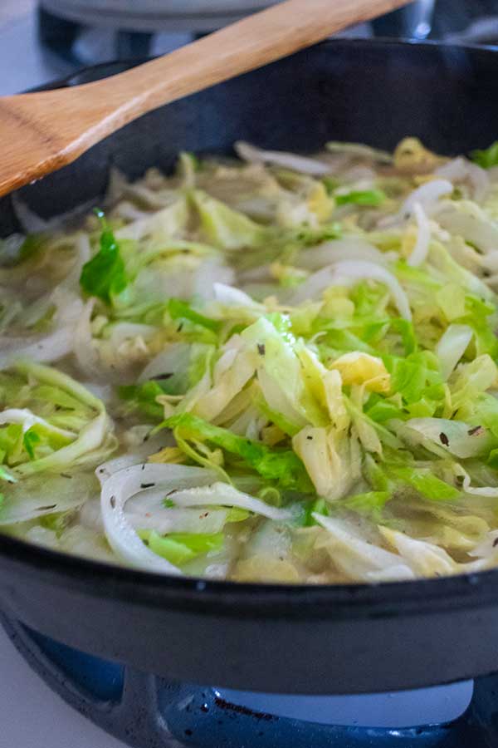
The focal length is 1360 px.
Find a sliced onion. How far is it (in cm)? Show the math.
Pixel: (227, 500)
Edge pixels: (174, 491), (292, 513)
Apparent size = √((292 − 174)² + (513 − 491)²) = 120 px
Physical size ≈ 4.8 cm
Depth = focal length × physical size / apparent size = 1360 × 4.8 / 120 = 54.4 cm
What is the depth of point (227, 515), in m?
0.543
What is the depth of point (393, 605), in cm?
41.7
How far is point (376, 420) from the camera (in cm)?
57.6
